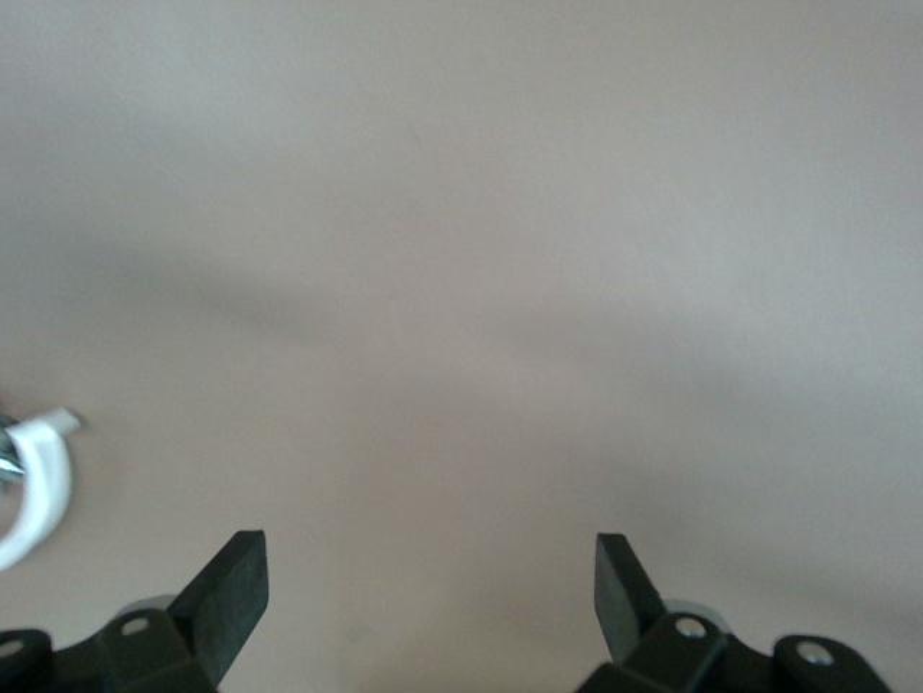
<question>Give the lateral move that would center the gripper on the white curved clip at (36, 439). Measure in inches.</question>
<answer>That's 11.0 in to the left.</answer>
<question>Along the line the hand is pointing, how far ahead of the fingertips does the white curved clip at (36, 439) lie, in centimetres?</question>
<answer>That'd be 20.9 cm.</answer>
